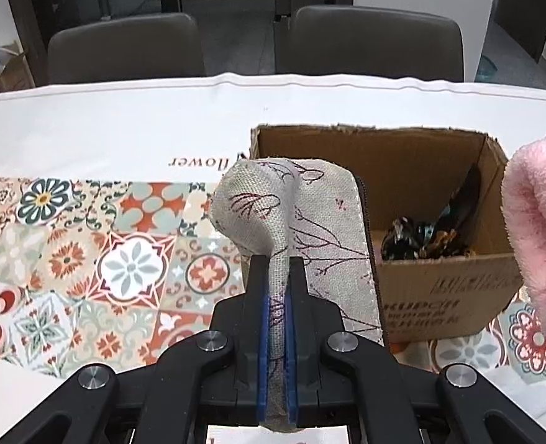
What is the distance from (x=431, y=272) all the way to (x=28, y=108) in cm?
82.2

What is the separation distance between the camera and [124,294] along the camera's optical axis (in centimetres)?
40.7

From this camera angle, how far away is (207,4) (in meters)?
3.027

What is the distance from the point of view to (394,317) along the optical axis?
0.304 metres

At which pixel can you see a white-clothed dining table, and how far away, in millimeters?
[107, 122], 628 millimeters

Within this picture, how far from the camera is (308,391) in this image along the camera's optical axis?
7.0 cm

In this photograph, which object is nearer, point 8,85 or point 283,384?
point 283,384

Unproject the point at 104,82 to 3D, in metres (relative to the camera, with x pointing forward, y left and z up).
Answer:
(0.727, 0.368, 0.292)

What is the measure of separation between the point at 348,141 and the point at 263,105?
332 millimetres

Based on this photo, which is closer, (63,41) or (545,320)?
(545,320)

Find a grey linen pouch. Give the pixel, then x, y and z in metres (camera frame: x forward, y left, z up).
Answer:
(312, 221), at (0.148, -0.015, 0.000)

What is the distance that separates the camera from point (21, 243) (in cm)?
45.2

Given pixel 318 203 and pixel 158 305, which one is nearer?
pixel 318 203

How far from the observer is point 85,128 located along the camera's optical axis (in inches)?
24.46

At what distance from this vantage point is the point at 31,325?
0.374 m

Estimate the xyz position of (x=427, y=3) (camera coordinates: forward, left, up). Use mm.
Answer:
(1249, -624, 852)

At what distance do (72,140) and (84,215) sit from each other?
201mm

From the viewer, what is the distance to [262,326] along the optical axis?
86mm

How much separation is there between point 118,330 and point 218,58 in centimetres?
225.1
